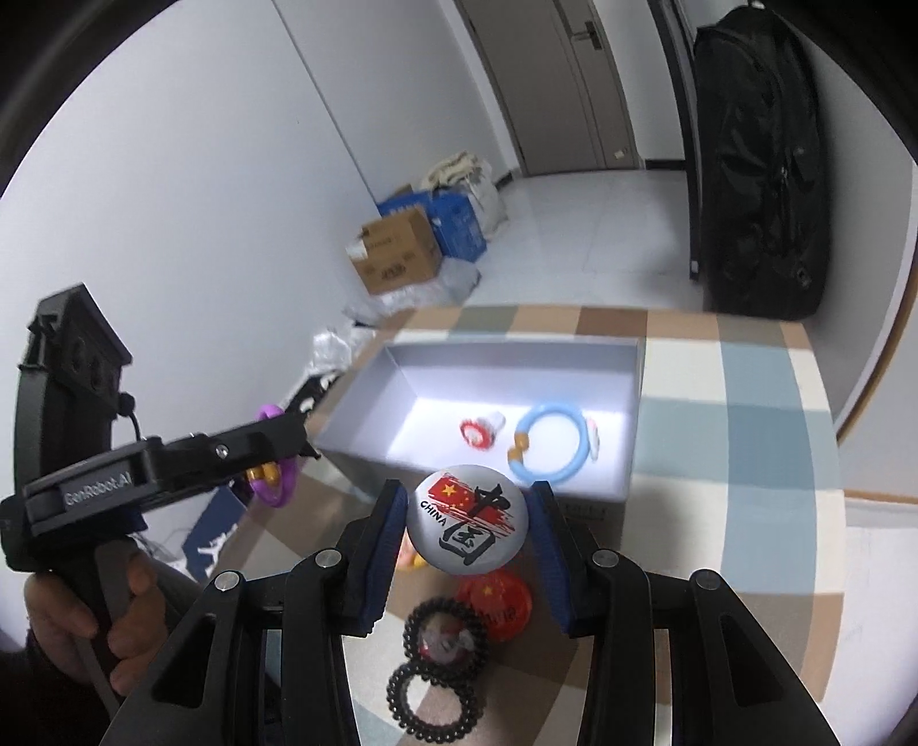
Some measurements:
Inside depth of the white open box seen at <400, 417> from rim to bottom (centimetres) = 5.9
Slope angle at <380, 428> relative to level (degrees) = 88
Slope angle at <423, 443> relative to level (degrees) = 2
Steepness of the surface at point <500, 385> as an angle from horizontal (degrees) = 86
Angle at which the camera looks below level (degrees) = 39
